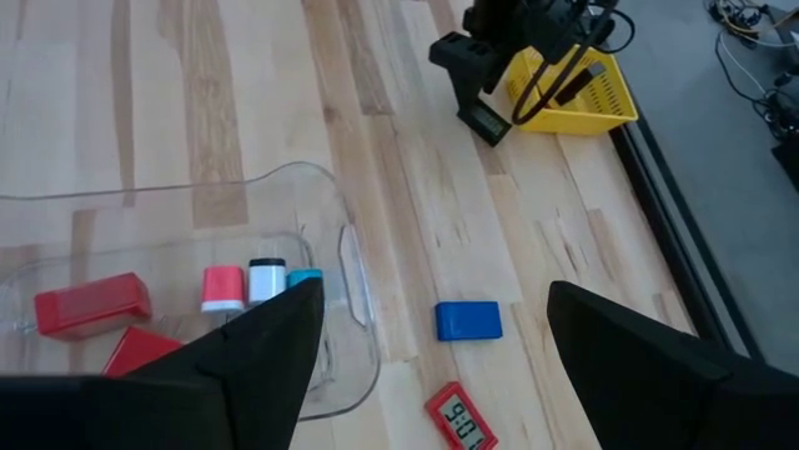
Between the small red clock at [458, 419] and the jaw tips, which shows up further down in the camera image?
the small red clock at [458, 419]
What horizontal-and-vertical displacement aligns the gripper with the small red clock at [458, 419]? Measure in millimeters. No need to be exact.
right: 41; down: 224
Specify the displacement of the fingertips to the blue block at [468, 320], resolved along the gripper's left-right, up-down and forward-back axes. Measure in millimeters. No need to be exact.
right: 55; down: 162; forward: 233
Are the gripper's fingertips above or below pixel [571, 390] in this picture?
above
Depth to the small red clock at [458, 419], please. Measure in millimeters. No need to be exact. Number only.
351
